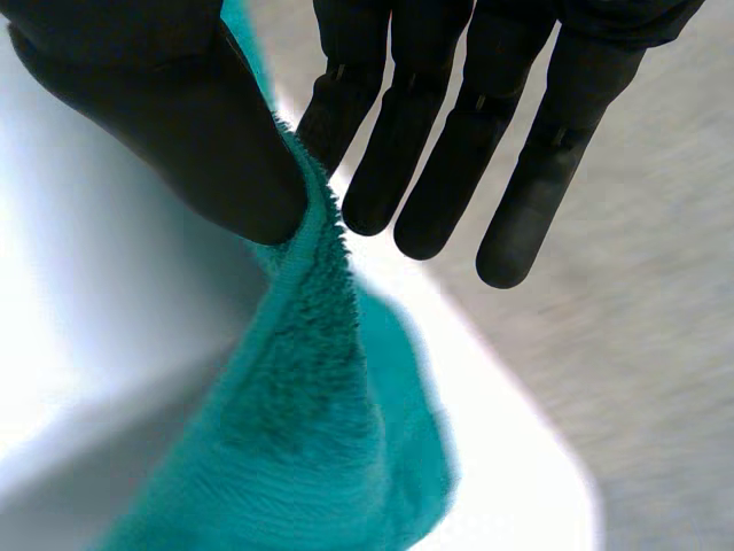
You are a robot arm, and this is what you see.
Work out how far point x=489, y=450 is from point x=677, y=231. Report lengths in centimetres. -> It's about 33.9 centimetres.
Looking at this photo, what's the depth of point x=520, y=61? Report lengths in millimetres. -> Maybe 117 millimetres.
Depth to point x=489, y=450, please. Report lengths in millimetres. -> The depth is 478 millimetres.
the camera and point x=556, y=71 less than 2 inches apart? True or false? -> False
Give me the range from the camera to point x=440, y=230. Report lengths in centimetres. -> 13.3 centimetres or so.
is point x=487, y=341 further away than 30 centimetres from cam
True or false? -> True
